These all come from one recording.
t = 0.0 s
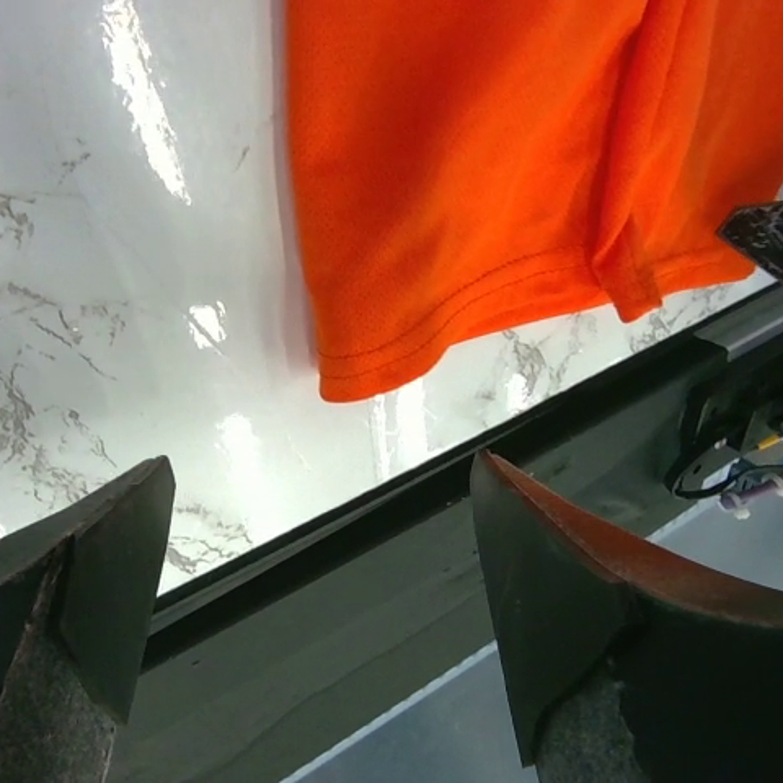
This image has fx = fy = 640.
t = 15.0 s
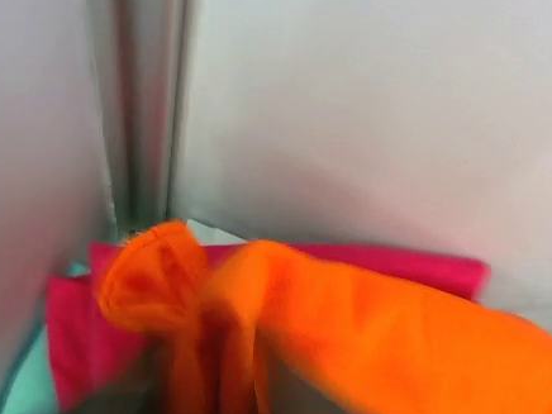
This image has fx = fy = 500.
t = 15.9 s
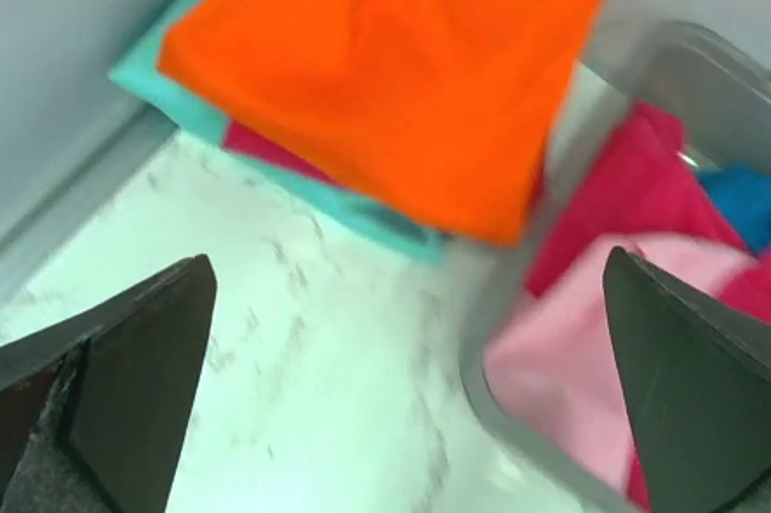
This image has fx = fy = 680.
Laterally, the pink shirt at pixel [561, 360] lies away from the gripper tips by 0.08 m to the right.
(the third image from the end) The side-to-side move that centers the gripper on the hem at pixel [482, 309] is 0.05 m to the right.
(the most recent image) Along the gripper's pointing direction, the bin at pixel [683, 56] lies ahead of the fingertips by 0.28 m.
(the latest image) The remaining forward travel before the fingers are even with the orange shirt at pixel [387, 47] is 0.23 m.
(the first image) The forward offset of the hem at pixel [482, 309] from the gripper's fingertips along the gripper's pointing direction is 0.07 m.
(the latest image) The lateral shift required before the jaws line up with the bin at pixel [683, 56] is 0.19 m to the right.
